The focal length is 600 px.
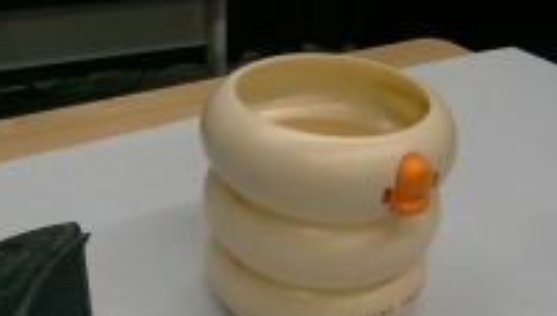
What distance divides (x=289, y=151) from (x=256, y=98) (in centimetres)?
6.8

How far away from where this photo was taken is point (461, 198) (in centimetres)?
36.5

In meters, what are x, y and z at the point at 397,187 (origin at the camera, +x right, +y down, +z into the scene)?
(0.042, 0.010, 0.208)

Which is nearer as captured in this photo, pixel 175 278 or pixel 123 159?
pixel 175 278

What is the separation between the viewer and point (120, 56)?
218.2 centimetres

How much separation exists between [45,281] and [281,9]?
96.05 inches

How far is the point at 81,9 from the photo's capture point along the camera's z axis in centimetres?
165.9

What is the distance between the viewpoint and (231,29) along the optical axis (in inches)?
93.04

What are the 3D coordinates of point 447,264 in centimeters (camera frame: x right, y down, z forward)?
(8.9, 5.6, 30.9)

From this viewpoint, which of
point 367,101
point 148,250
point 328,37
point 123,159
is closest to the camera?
point 367,101

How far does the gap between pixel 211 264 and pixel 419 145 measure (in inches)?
4.21

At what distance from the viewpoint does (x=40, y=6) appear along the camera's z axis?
163.4cm

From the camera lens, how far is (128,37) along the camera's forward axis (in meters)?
1.76

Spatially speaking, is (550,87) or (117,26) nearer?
(550,87)

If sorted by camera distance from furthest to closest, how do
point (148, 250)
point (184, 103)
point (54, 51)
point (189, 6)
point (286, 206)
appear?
point (189, 6) > point (54, 51) > point (184, 103) > point (148, 250) > point (286, 206)

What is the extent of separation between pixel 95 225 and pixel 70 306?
249mm

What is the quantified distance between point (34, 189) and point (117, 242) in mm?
73

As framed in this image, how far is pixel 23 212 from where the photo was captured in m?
0.33

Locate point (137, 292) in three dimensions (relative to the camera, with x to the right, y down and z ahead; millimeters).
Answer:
(-66, 63, 280)

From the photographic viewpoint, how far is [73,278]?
0.09 m

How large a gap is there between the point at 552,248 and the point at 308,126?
158 mm

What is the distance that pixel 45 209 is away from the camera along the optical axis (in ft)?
1.10

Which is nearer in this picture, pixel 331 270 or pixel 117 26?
pixel 331 270
